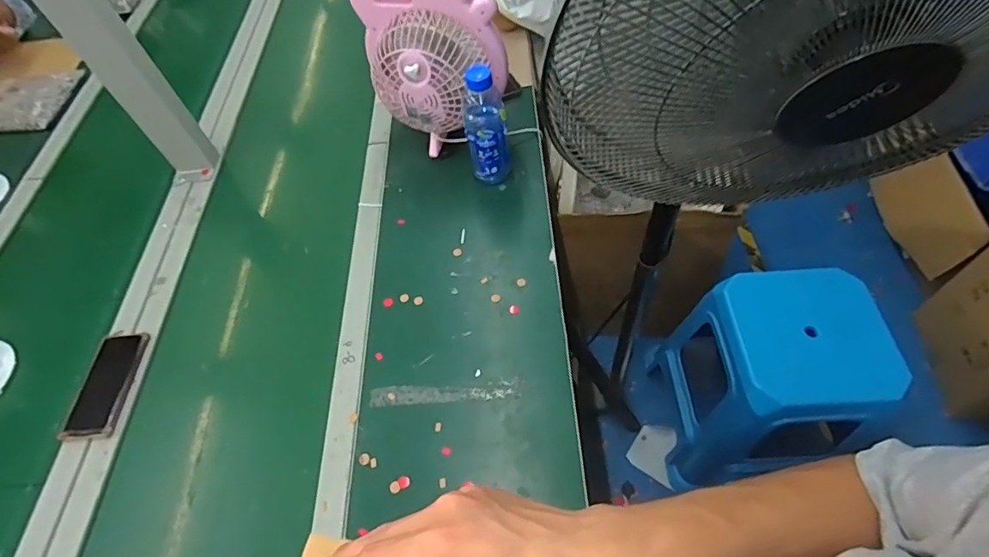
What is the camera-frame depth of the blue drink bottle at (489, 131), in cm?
85.7
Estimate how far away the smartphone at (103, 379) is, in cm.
76.7
